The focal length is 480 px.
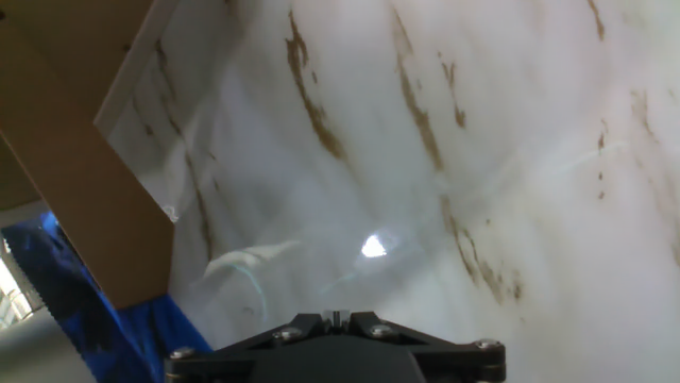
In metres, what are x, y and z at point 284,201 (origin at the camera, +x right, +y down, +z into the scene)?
(-0.045, 0.011, 0.366)

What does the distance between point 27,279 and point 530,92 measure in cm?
48.9

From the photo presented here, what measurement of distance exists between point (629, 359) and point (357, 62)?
0.235 m

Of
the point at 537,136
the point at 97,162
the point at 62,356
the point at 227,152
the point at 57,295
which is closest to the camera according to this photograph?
the point at 537,136

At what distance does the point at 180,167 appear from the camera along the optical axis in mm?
419

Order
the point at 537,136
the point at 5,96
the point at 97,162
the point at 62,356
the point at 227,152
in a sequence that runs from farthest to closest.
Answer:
the point at 62,356, the point at 227,152, the point at 97,162, the point at 5,96, the point at 537,136

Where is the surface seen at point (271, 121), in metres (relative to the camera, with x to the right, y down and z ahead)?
(-0.054, -0.049, 0.362)

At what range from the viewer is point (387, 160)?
1.042 feet

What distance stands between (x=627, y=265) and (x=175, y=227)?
0.347m

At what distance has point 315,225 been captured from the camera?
354 mm

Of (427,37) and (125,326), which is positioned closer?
(427,37)

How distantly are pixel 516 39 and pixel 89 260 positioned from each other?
33.9 centimetres

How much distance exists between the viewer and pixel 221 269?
0.408 m

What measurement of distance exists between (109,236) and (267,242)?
124 mm

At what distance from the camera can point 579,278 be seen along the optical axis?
0.266 metres

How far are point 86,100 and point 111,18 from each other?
83 millimetres

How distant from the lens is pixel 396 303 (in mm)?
327

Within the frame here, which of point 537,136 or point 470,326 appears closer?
point 537,136

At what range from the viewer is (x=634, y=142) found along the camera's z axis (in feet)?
0.807

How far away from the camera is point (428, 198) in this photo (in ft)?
1.005

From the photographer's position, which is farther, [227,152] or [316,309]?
[227,152]

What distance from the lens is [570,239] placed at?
10.49 inches

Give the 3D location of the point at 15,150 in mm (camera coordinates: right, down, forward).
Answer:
(-209, -23, 308)
